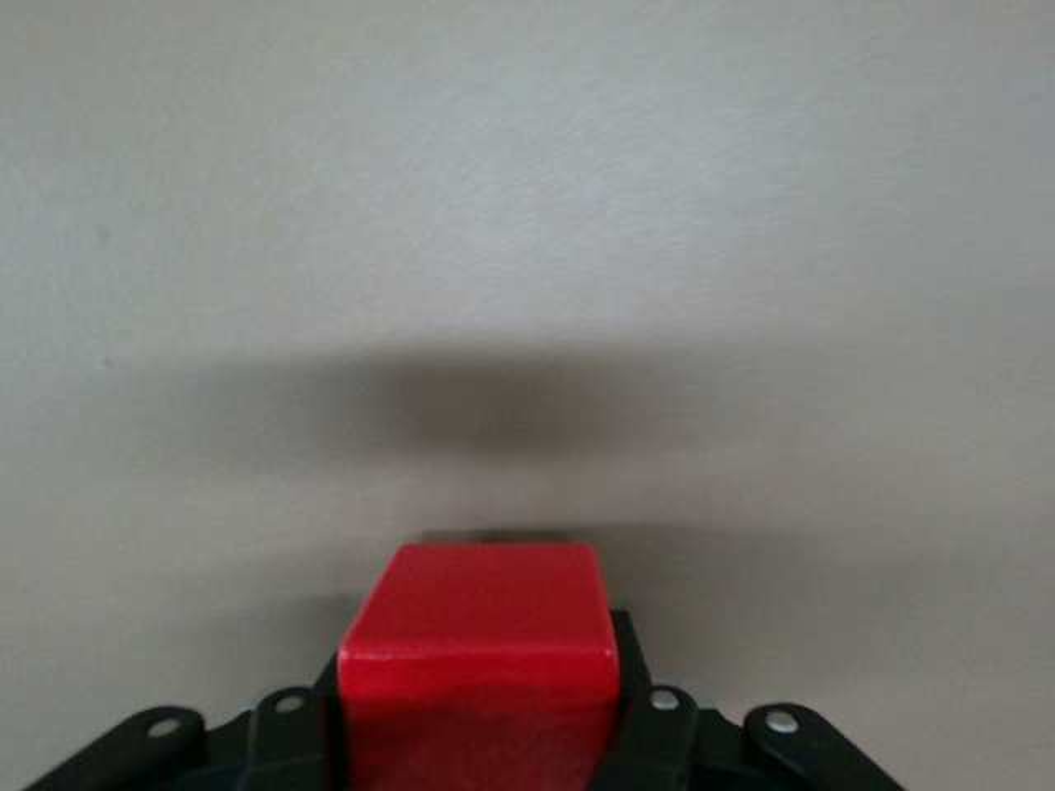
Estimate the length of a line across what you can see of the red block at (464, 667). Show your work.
True span ≈ 4.9 cm
Edges: (338, 667), (617, 667)
Span in the image = 617 − 338 = 279 px
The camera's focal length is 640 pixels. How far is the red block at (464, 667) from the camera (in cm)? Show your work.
Distance from the camera = focal length × true span ÷ span in the image = 640 × 4.9 ÷ 279 = 11.2 cm
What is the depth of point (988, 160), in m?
0.157
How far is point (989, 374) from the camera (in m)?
0.165
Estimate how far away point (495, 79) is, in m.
0.153
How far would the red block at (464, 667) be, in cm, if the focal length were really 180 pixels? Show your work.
Distance from the camera = focal length × true span ÷ span in the image = 180 × 4.9 ÷ 279 = 3.2 cm
